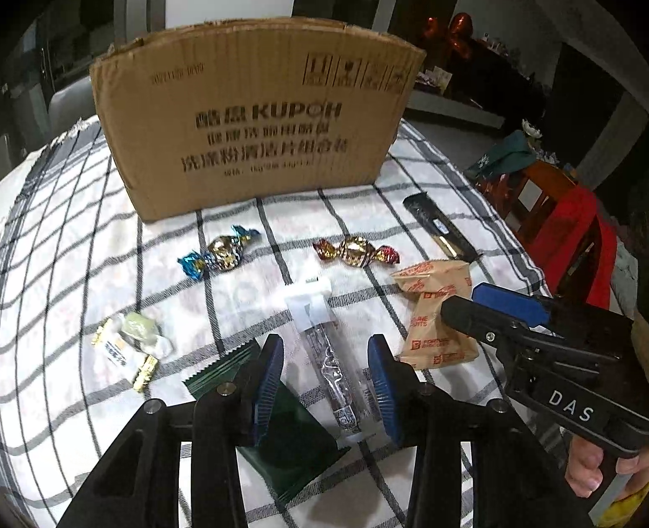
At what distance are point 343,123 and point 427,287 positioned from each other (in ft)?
0.45

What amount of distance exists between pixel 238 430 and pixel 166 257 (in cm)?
16.1

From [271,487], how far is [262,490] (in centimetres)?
1.2

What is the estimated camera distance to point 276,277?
7.20 inches

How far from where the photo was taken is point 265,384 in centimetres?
8.3

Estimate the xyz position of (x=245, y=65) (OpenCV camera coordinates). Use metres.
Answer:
(-0.046, -0.119, 0.115)

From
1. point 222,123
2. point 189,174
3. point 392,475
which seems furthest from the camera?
point 189,174

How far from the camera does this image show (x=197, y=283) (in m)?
0.17

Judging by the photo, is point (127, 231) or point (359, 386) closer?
point (359, 386)

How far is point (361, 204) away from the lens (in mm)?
240

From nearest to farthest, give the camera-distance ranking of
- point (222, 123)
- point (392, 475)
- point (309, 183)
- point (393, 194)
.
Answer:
point (392, 475)
point (222, 123)
point (309, 183)
point (393, 194)

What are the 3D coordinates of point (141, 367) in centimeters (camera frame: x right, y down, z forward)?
(-11.7, 6.4, 12.3)

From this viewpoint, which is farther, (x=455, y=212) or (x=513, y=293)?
(x=455, y=212)

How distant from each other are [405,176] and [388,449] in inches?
10.81

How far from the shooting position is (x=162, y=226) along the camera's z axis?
0.19 metres

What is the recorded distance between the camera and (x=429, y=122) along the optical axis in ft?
7.37

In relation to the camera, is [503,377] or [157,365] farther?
[503,377]

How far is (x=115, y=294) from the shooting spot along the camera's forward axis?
5.92 inches

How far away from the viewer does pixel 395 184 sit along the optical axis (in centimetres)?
26.9

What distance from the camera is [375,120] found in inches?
7.24

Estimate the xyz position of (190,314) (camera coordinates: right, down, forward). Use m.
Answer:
(-0.091, 0.034, 0.156)

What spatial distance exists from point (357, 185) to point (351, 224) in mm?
57

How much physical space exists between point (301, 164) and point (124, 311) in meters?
0.18
